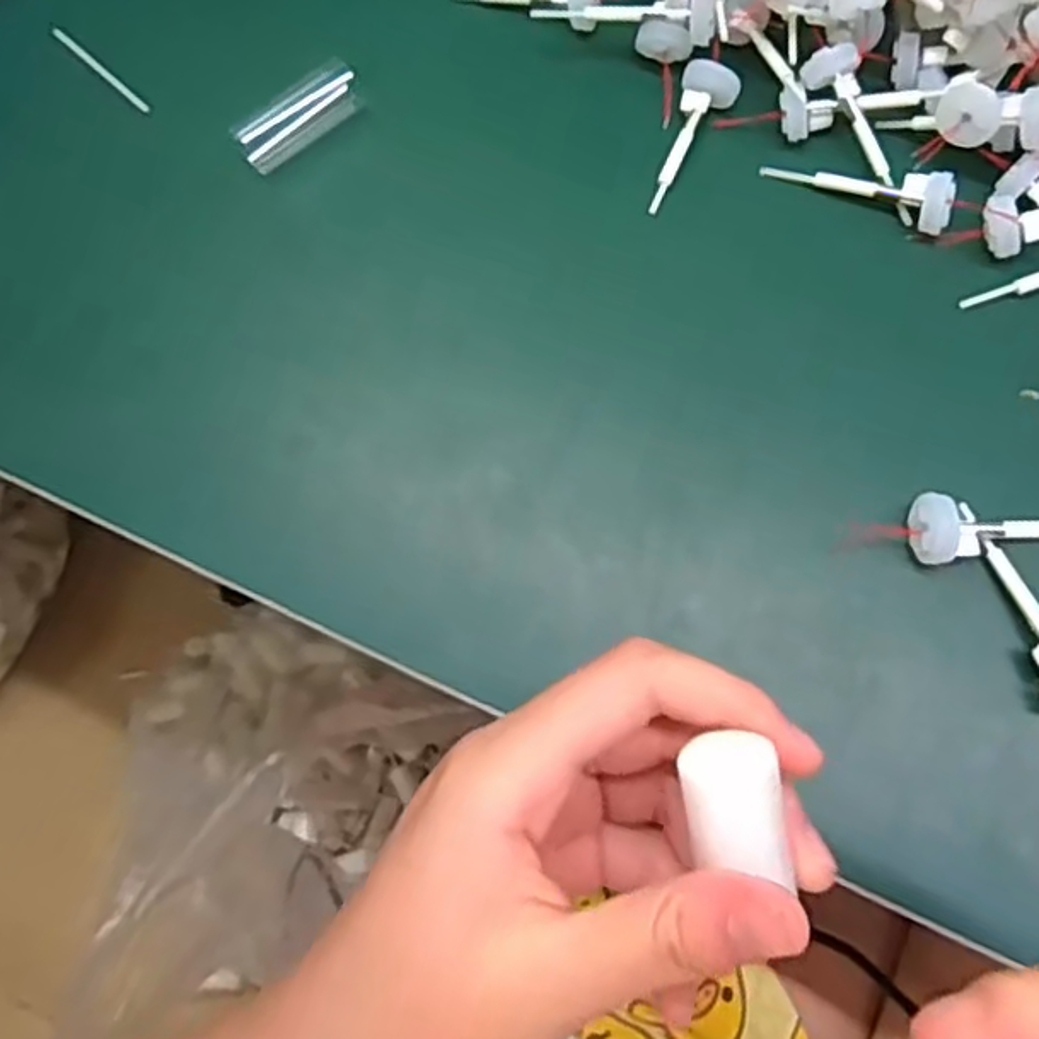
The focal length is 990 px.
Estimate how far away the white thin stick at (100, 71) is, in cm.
38.8
